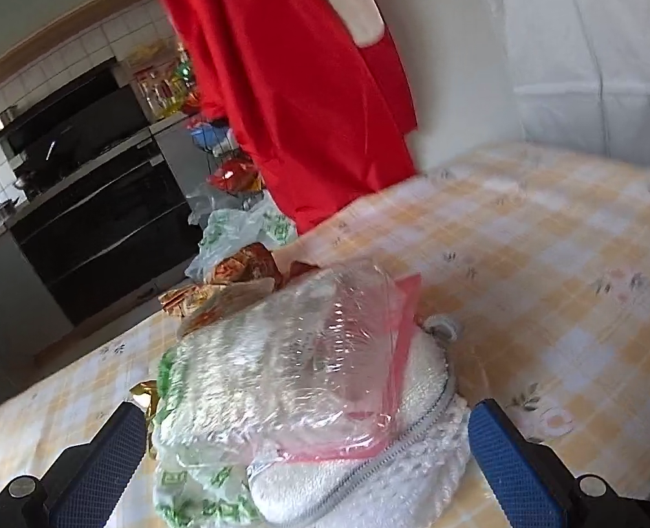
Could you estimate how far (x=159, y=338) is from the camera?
0.55 meters

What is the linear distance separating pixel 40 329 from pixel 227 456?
2140 mm

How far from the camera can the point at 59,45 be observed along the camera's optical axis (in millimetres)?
1771

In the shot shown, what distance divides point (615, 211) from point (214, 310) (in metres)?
0.49

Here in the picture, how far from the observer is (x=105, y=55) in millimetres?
1927

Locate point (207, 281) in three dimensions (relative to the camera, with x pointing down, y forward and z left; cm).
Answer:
(2.3, 53.2, 16.2)

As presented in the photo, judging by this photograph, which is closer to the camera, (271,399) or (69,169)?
(271,399)

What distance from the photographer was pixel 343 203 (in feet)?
2.27

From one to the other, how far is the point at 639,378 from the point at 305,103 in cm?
56.4

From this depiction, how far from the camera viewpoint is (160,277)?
6.515 ft

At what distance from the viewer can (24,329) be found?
67.41 inches

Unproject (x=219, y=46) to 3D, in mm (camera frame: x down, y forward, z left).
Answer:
(-334, 528, 155)

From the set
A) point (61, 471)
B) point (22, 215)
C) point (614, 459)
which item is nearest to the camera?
point (61, 471)

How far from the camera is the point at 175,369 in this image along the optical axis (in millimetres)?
279

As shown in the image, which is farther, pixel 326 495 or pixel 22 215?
pixel 22 215

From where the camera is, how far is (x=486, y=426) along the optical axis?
0.10 metres

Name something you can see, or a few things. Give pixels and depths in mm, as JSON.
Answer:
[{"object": "green-printed white bag", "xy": [203, 500], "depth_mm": 236}, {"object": "yellow checked tablecloth", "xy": [533, 272], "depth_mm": 385}, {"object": "black oven", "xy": [112, 222], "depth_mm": 1794}, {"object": "red apron", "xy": [286, 53], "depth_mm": 550}, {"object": "pink zip strip", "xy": [401, 352], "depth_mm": 227}]

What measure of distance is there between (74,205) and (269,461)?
1.94 m
